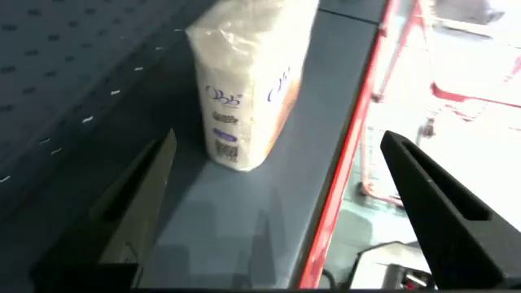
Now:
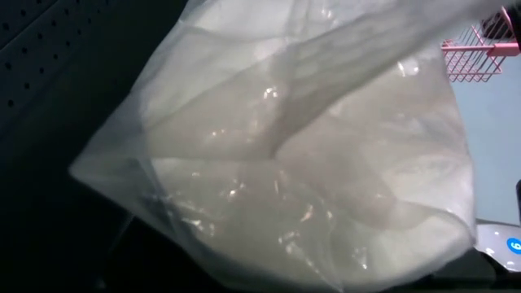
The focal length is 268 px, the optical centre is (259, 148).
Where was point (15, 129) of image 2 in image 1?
[127, 101]
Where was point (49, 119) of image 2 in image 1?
[149, 98]
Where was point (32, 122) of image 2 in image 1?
[138, 98]
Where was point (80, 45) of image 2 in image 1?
[177, 43]
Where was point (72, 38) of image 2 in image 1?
[172, 37]
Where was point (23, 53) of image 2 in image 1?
[141, 46]
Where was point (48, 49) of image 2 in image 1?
[156, 45]
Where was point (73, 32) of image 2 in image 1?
[174, 32]
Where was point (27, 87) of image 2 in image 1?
[138, 71]
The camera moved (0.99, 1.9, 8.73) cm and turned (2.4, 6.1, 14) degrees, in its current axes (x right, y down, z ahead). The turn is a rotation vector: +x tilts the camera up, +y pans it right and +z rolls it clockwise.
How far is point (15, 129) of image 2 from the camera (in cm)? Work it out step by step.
Match in image 1: (127, 101)
Lens distortion: small
Corrected for the turn = (127, 101) rotated by (-2.4, -6.1, -14) degrees = (84, 149)
Disparity in x = 84 − 15 = 69 px
Pixels from centre = 84 − 259 = -175 px
Depth = (focal length × move right − pixels from centre × move ahead) ÷ disparity = (268 × 0.99 − (-175) × 8.73) ÷ 69 = (265.32 − (-1527.75)) ÷ 69 = 1793.07 ÷ 69 = 26.0 cm
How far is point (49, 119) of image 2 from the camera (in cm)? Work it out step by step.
Match in image 1: (149, 98)
Lens distortion: small
Corrected for the turn = (149, 98) rotated by (-2.4, -6.1, -14) degrees = (107, 140)
Disparity in x = 107 − 49 = 58 px
Pixels from centre = 107 − 259 = -152 px
Depth = (focal length × move right − pixels from centre × move ahead) ÷ disparity = (268 × 0.99 − (-152) × 8.73) ÷ 58 = (265.32 − (-1326.96)) ÷ 58 = 1592.28 ÷ 58 = 27.5 cm
